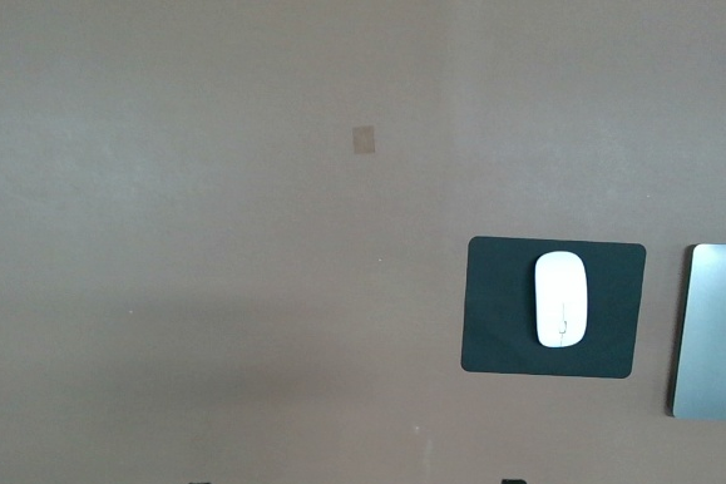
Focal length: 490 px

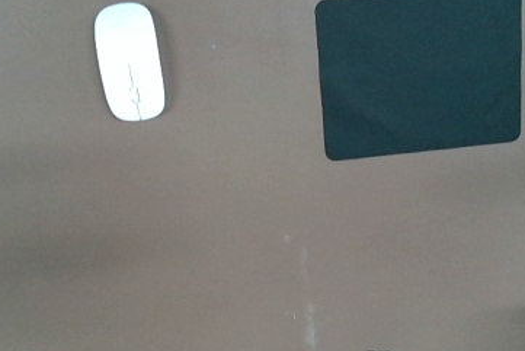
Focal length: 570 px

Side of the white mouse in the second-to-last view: right.
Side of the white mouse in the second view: left.
